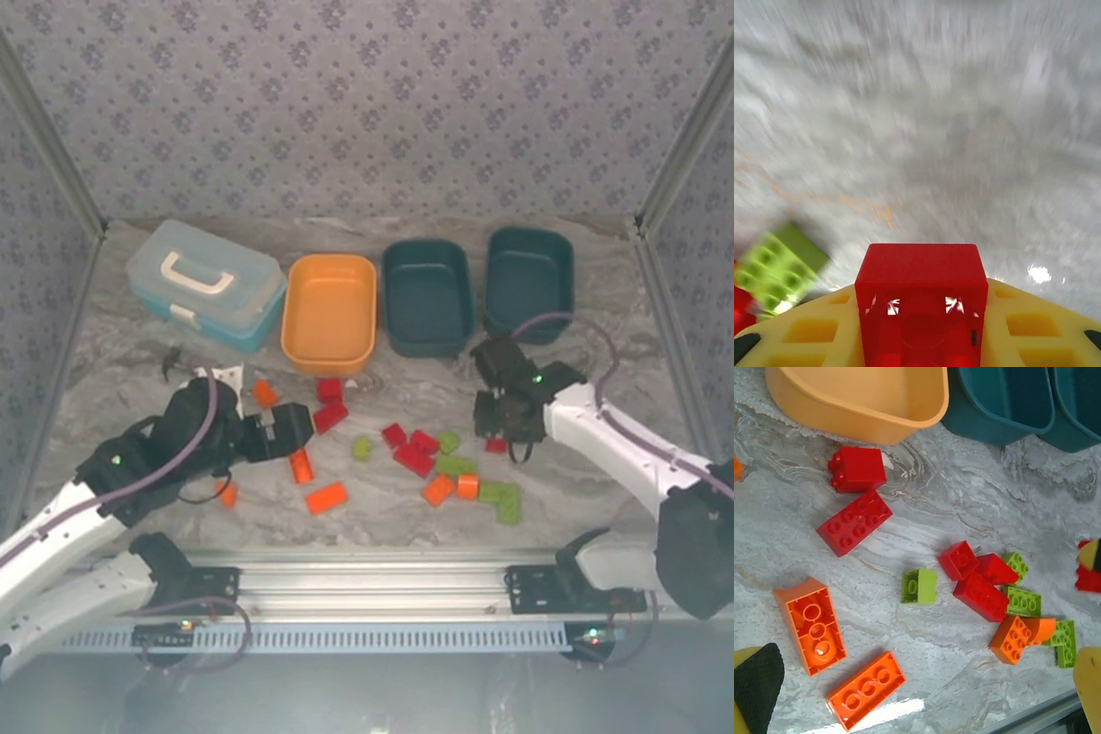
Seen from the camera, the red brick at 921,308 lies at a depth of 7.4 centimetres.
Taking depth into account, pixel 998,130 and the red brick at 921,308 are 10.0 centimetres apart.
The 3D distance between pixel 885,19 and pixel 735,318 comes to 15.5 centimetres.
The estimated depth of pixel 851,262 from the camera is 16.3 centimetres.
